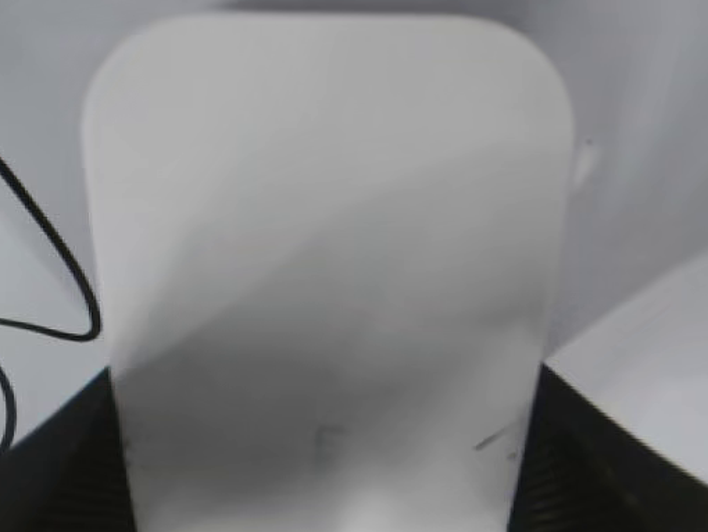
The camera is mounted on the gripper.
(1) Report the depth value at the eraser @ column 326, row 253. Report lengths in centimetres. Answer in a sentence.
Solution: I'd estimate 9.0 centimeters.
(2) Looking at this photo, what's the depth of the point at column 376, row 250? Report lengths in centimetres. Answer in a sentence.
Solution: I'd estimate 9.0 centimeters.
(3) Give me the depth of the point at column 218, row 496. Report lengths in centimetres. Answer in a sentence.
Solution: I'd estimate 10.4 centimeters.
(4) what is distance of the point at column 419, row 332 to the camera
Report lengths in centimetres. Tell me briefly.
Solution: 9.5 centimeters.
(5) Tell me how far into the scene the point at column 228, row 196 sits, measured from the camera. Report lengths in centimetres. Tell me briefly.
Solution: Looks like 8.6 centimeters.
(6) Looking at this photo, is the point at column 213, row 492 farther from the camera than the point at column 612, row 396? Yes or no?
Solution: No.
